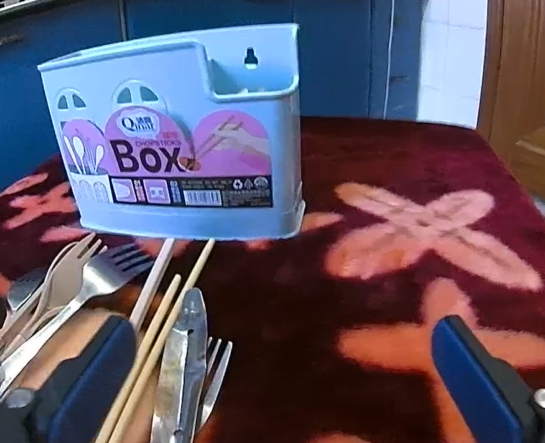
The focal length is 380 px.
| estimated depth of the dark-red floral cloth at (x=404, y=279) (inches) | 8.3 |
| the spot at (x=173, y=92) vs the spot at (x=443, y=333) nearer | spot at (x=443, y=333) |
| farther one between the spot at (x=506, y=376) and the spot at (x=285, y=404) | spot at (x=285, y=404) |
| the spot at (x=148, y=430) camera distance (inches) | 5.5 |
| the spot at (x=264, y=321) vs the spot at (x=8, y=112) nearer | spot at (x=264, y=321) |
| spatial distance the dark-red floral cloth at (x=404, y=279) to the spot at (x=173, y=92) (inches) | 7.0 |
